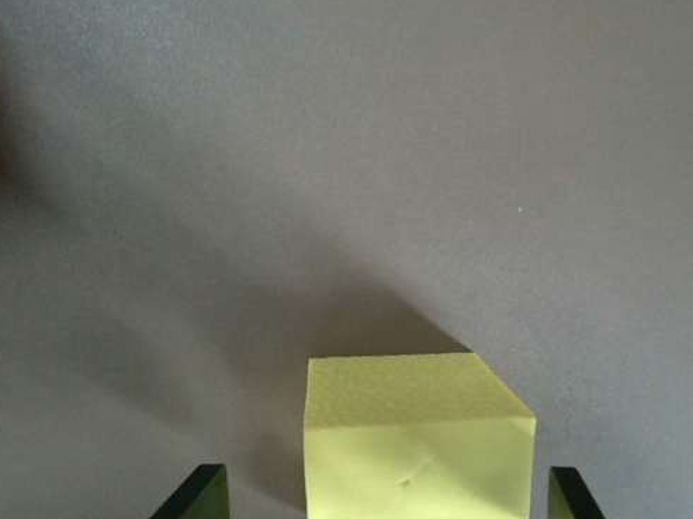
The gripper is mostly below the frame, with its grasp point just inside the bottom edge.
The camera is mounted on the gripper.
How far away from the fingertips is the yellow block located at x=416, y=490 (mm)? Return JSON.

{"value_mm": 29}

